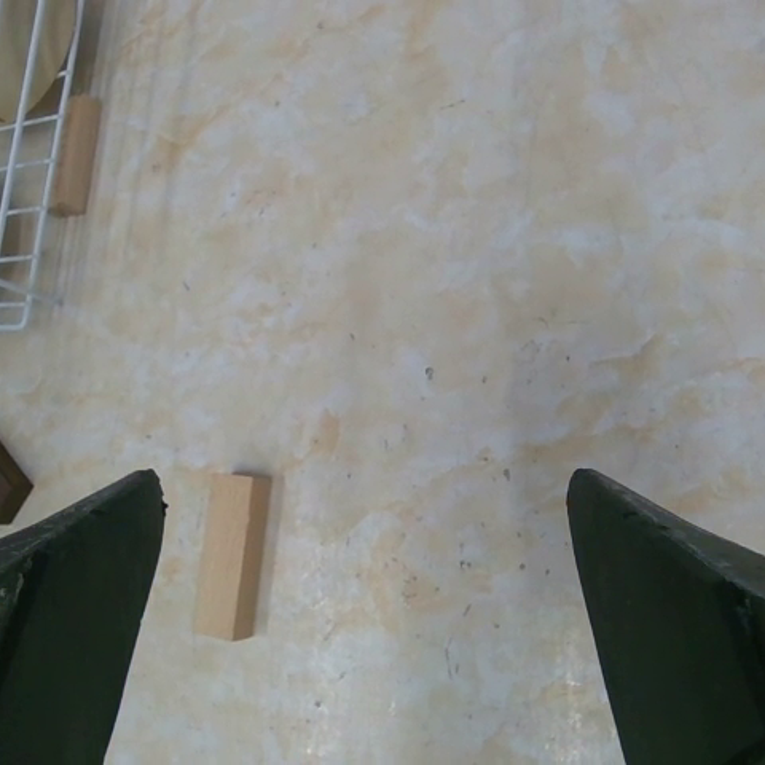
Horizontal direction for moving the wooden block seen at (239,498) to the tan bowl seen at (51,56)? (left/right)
left
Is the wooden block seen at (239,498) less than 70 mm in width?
yes
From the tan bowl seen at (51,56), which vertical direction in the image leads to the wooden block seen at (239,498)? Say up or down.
down
